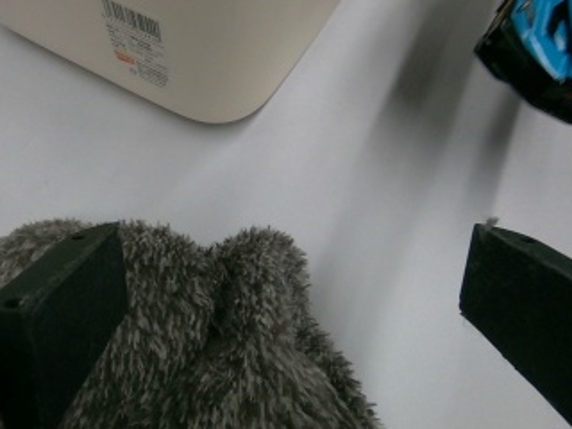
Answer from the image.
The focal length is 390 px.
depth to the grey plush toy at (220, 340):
5 inches
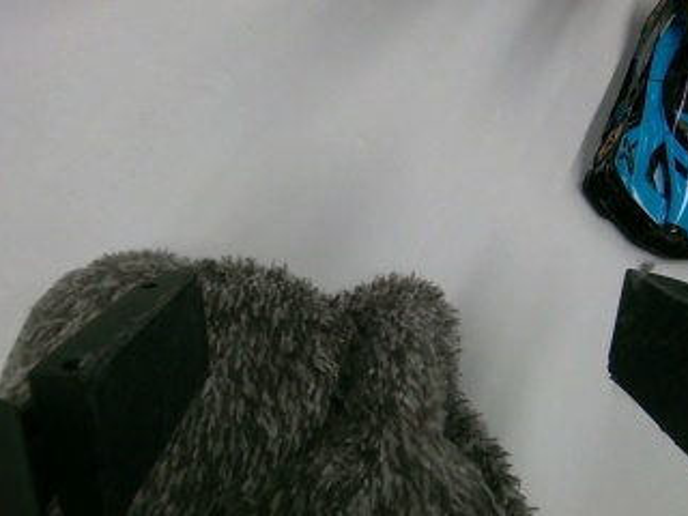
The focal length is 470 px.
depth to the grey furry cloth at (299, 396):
5 inches
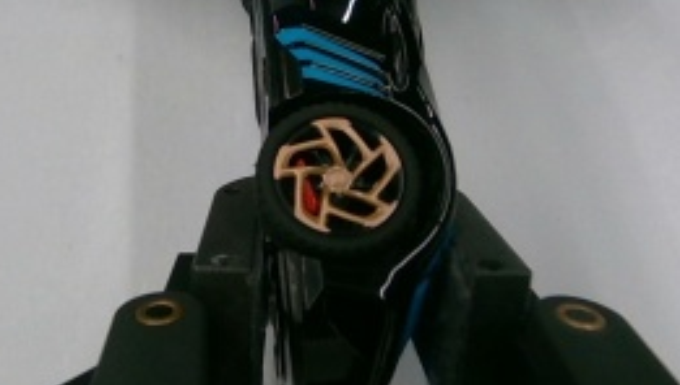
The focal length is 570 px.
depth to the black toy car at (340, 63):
3 inches
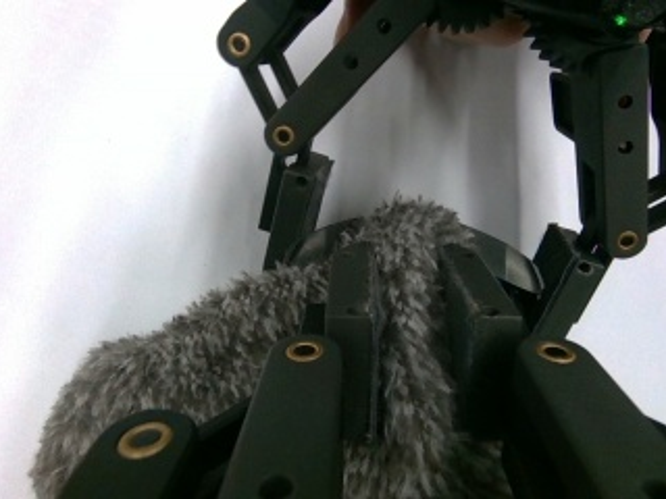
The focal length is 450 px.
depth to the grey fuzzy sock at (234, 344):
3 inches
